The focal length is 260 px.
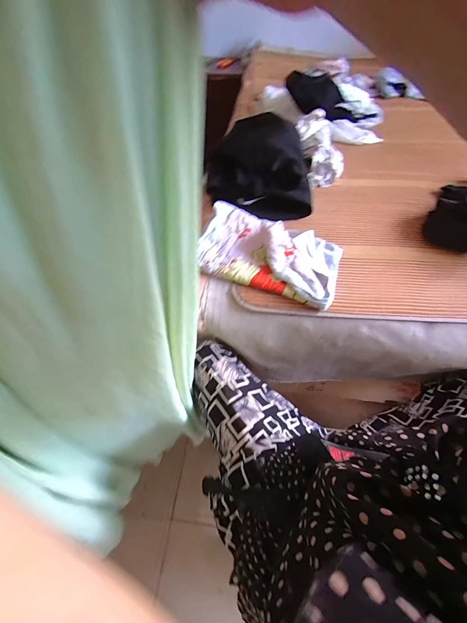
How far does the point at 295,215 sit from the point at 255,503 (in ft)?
2.013

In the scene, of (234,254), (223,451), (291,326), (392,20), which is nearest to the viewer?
(392,20)

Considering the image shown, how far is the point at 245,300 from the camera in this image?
1.713 ft

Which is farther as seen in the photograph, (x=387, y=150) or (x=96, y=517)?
(x=387, y=150)

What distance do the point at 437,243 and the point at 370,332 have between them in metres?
0.353

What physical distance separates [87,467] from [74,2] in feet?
1.889

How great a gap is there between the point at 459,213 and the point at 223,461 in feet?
2.376

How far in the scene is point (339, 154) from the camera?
0.837 metres

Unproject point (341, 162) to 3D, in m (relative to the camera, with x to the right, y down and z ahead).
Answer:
(0.330, -0.457, 0.806)

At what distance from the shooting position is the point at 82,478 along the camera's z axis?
0.445m

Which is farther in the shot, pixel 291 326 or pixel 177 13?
pixel 291 326

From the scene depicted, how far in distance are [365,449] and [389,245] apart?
18.62 inches

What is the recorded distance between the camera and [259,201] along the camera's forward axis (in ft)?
2.228

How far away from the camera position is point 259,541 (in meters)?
0.335

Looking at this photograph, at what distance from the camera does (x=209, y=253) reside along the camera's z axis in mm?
575

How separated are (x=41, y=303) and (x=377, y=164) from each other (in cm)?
99.9

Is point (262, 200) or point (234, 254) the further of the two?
point (262, 200)

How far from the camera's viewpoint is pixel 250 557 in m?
0.330

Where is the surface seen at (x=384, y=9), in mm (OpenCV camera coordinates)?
(76, -153, 133)

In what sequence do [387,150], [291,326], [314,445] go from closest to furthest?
[314,445], [291,326], [387,150]

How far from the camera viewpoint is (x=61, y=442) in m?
0.402

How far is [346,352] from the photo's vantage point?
0.523 m

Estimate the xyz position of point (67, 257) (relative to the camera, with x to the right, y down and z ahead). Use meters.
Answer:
(-0.124, -0.040, 0.196)
